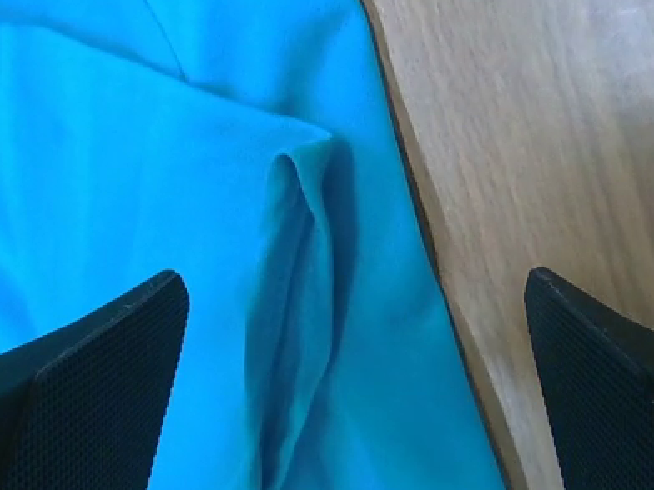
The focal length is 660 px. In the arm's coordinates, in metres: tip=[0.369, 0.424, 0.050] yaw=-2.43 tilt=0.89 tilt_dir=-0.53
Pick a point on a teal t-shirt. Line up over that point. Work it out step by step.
Teal t-shirt: pixel (145, 95)
Going straight down, the gripper lands at: (386, 270)
Error right in the image ≈ -0.074 m
Error up in the image ≈ 0.048 m
Image right, in the arm's axes = (cos(yaw), sin(yaw)) = (cos(-2.43), sin(-2.43)) = (-0.757, -0.653)
Image up, in the arm's axes = (-sin(yaw), cos(yaw)) = (0.653, -0.757)
Move = error right * image right + error up * image up = -0.074 * (-0.757, -0.653) + 0.048 * (0.653, -0.757) = (0.087, 0.012) m
Goal = tip + move = (0.369, 0.424) + (0.087, 0.012) = (0.456, 0.436) m
Length of the move = sqrt(0.087^2 + 0.012^2) = 0.088 m
Lined up before the move (within 0.02 m)? 0.088 >= 0.02, so no
